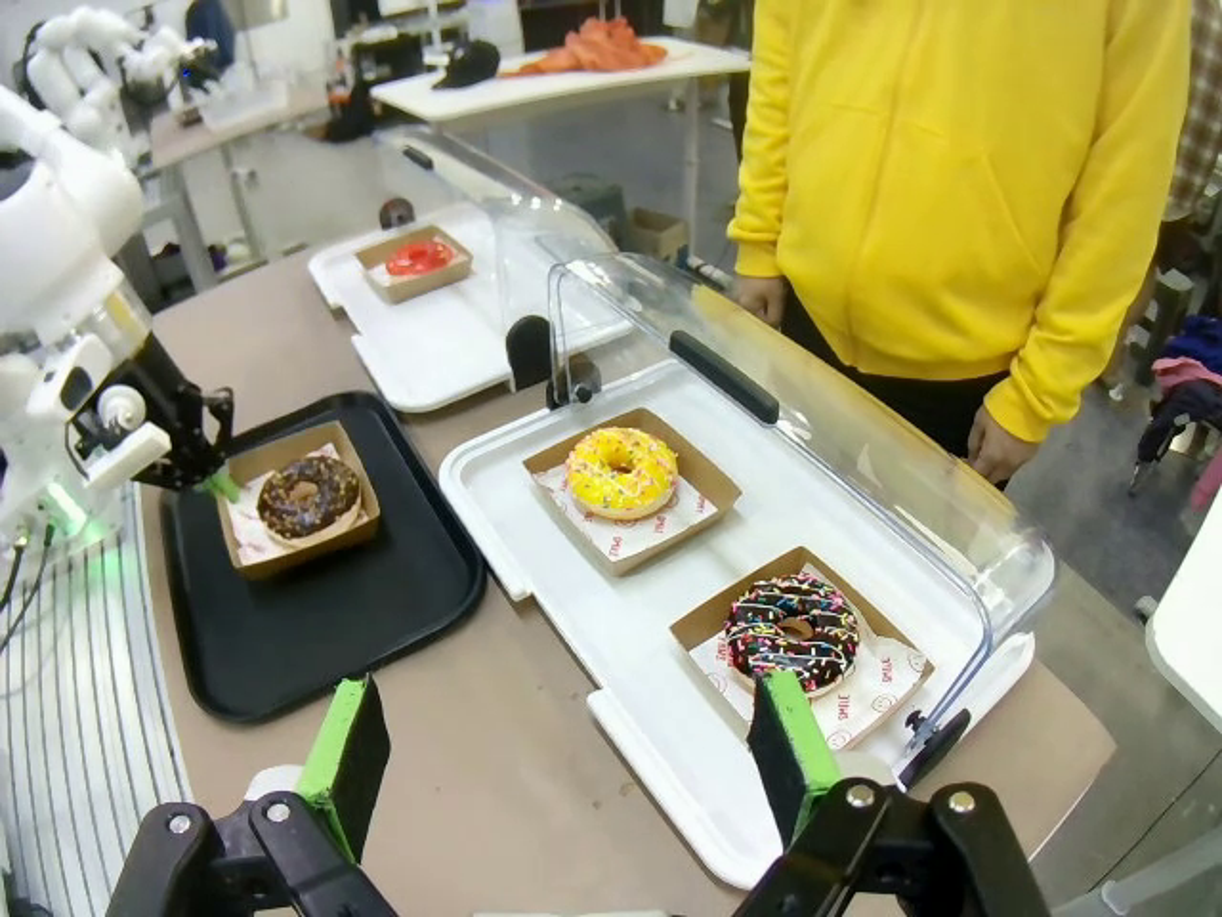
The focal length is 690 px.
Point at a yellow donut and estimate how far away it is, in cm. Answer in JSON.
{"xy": [621, 469], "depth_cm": 58.2}
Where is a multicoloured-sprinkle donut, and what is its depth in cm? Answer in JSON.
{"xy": [816, 644], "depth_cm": 43.8}
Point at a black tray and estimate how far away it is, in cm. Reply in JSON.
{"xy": [270, 644], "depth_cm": 49.9}
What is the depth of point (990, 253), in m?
0.565
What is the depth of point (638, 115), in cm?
285.2
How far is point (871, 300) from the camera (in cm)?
68.0
